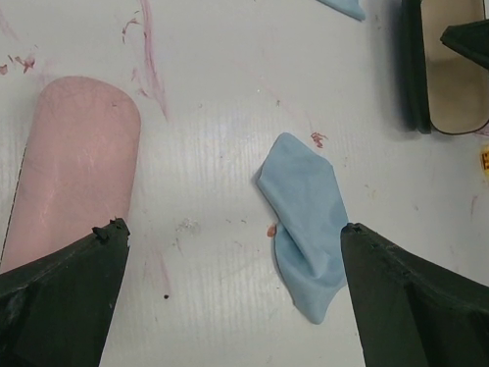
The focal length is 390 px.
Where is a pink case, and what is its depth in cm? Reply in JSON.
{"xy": [78, 166], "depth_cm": 21.5}
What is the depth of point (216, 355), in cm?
28.3
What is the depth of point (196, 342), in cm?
27.7
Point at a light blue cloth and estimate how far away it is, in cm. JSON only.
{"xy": [296, 181], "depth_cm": 32.4}
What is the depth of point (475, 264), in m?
0.44
